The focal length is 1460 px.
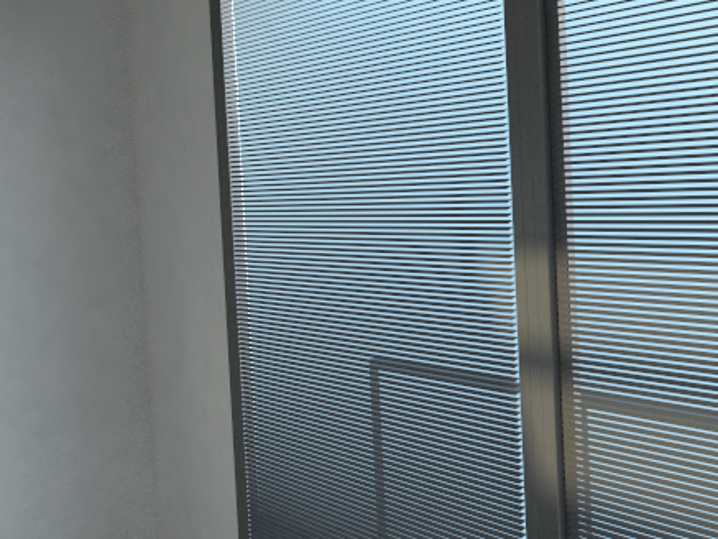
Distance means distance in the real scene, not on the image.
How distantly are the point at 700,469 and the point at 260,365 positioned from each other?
7.60ft

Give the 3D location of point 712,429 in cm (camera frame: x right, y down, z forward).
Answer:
(78, 36, 330)

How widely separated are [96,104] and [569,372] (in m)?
3.14

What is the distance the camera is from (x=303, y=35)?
16.1ft

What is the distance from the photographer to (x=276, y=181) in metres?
5.15

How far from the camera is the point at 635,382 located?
3.53 meters

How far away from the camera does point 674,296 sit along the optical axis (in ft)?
11.0

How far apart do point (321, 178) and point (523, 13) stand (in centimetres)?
125

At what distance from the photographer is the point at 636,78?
347cm

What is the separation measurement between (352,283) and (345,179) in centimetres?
33

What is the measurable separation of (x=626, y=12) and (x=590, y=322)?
771mm

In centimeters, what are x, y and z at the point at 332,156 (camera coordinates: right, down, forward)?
(-9, -37, 478)

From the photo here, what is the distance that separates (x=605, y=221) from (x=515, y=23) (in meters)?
0.61

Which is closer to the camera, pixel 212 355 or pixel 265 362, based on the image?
pixel 265 362

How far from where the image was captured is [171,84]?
589 centimetres

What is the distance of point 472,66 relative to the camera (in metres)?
4.02

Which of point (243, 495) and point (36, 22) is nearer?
point (243, 495)

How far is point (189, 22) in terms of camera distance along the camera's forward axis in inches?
224

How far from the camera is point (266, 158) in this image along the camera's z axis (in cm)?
518

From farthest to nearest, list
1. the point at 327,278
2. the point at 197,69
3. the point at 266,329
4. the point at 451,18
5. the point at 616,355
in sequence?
1. the point at 197,69
2. the point at 266,329
3. the point at 327,278
4. the point at 451,18
5. the point at 616,355

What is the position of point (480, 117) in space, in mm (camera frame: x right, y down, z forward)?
(331, -417, 4024)

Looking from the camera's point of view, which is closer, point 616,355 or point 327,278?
point 616,355

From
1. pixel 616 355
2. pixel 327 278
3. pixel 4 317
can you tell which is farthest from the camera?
pixel 4 317
